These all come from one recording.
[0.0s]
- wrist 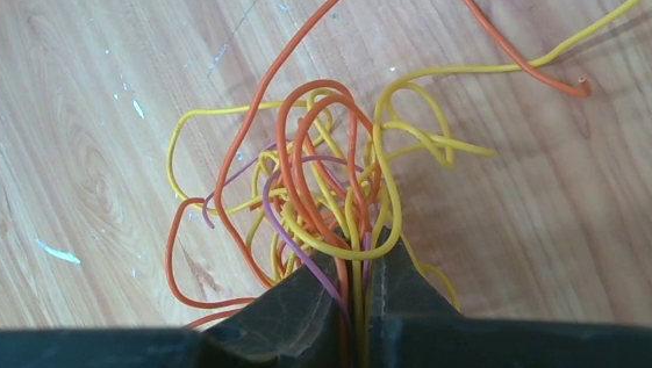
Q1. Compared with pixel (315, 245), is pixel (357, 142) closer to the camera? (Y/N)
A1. N.

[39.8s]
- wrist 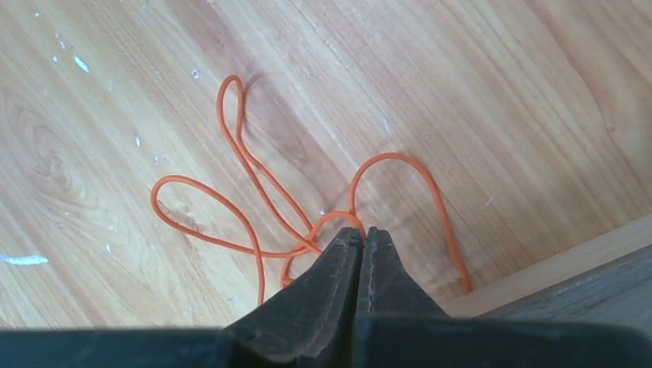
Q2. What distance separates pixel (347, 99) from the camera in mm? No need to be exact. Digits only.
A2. 167

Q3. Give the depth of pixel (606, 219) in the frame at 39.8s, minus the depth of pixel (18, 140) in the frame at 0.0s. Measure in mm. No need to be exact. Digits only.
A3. -122

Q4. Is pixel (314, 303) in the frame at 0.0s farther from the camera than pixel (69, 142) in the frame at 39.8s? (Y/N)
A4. N.

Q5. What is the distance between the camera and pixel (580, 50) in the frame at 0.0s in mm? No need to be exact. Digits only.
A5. 122

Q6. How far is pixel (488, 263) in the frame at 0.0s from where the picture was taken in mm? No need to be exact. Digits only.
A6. 149

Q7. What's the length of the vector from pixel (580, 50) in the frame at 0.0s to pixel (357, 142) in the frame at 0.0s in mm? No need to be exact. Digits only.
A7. 71

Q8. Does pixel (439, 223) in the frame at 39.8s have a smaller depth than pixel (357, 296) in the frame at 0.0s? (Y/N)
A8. N.

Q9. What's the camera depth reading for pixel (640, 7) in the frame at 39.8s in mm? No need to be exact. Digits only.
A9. 126

